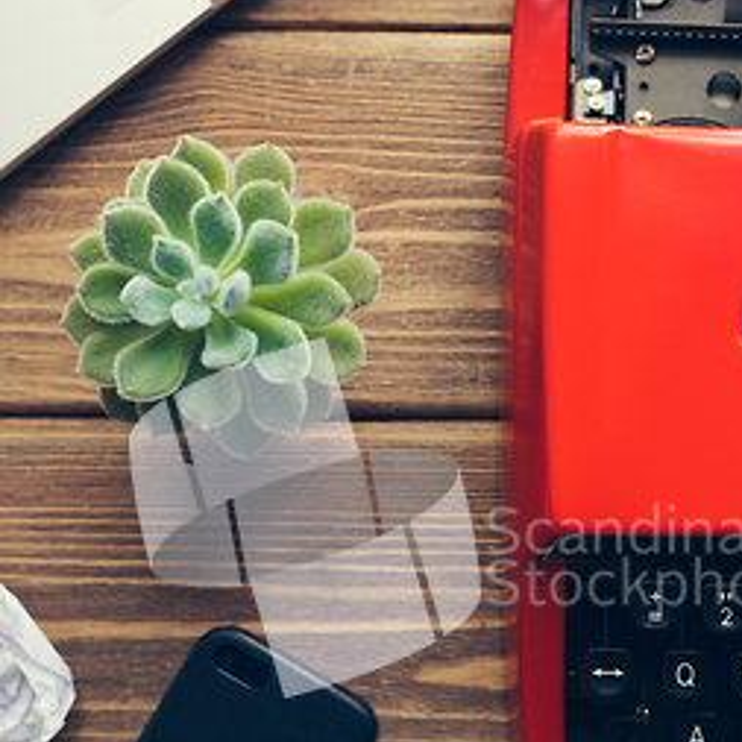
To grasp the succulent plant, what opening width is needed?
0.087 m
